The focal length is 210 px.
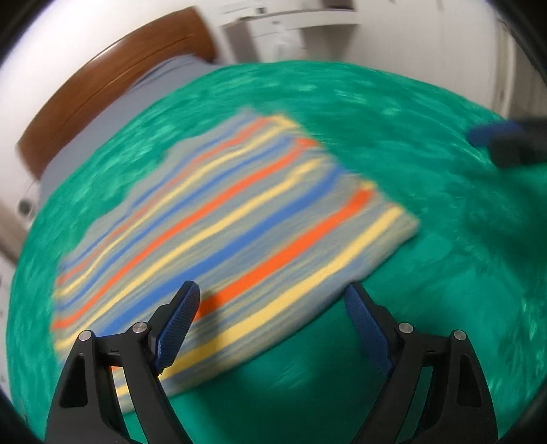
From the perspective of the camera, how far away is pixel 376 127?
207 mm

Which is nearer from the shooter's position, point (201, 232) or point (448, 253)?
point (448, 253)

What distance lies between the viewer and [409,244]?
0.12 m

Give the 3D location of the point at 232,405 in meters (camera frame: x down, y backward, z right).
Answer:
(0.104, -0.085, -0.023)

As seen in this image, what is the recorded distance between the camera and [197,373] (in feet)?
0.33

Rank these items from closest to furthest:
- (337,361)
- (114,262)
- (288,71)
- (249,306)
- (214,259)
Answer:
(337,361) → (249,306) → (214,259) → (114,262) → (288,71)

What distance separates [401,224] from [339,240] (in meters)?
0.05

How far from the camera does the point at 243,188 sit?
179 mm

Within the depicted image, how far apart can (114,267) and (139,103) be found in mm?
1159

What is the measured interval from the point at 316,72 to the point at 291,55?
4.124ft

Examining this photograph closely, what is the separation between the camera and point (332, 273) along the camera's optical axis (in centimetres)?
11.7

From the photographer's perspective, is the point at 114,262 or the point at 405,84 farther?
the point at 405,84

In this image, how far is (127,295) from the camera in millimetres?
143

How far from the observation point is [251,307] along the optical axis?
0.12m

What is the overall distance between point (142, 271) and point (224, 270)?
0.274 ft

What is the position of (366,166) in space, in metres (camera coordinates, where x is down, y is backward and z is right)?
(-0.050, -0.173, 0.083)

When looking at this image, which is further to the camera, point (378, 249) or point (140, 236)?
point (140, 236)

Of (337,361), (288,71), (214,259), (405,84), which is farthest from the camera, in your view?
(288,71)

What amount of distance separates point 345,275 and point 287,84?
377mm

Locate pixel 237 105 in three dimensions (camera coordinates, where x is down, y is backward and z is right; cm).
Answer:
(-21.3, -34.2, -6.5)

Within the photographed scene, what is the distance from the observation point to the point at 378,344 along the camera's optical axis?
0.07 metres

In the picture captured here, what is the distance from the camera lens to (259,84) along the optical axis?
393 mm

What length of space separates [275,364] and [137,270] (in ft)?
0.46
